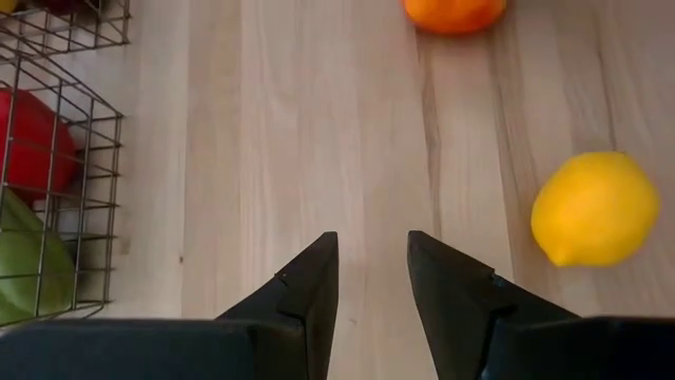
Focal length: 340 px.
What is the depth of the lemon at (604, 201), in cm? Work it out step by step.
Actual size ≈ 6.6 cm
Edge pixels: (549, 257), (639, 167)
Size in the image = √((639 − 549)² + (257 − 167)²) = 127 px
Distance from the camera = focal length × actual size ÷ size in the image = 340 × 6.6 ÷ 127 = 17.7 cm
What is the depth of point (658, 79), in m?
0.221
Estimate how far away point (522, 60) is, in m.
0.238
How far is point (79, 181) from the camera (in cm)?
28.4
